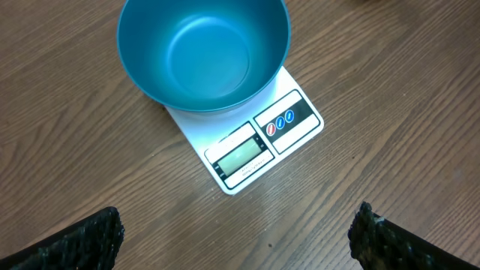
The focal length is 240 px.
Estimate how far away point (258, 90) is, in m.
0.225
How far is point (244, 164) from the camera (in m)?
0.292
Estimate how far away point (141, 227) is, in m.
0.291
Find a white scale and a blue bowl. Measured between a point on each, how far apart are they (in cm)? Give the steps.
White scale: pixel (244, 138), depth ~ 29.6 cm
Blue bowl: pixel (204, 47), depth ~ 29.8 cm
Difference in the image plane ~ 12.1 cm
Depth difference = 29.8 - 29.6 = 0.2 cm
Straight-line distance = sqrt(difference in the image plane**2 + depth difference**2) = sqrt(12.1**2 + 0.2**2) = 12.1 cm
